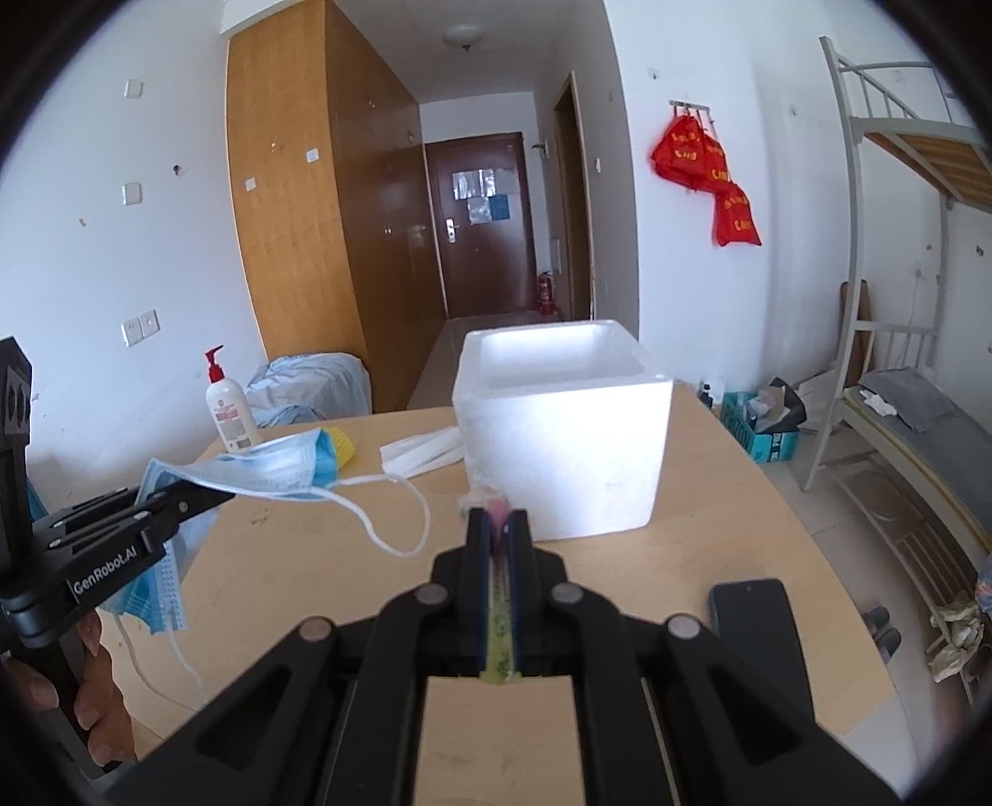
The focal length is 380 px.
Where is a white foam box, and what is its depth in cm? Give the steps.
Pixel: (563, 410)
Endpoints: (464, 439), (668, 421)
Size in the image = √((668 - 464)² + (439 - 421)²) = 205 px
Physical size ≈ 16.2 cm
Depth = focal length · physical size / size in the image = 380 · 16.2 / 205 = 30.0 cm
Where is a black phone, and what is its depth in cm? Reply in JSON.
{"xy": [752, 611], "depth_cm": 22.4}
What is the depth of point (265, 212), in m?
1.32
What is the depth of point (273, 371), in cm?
162.2
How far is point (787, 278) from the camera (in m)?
1.37
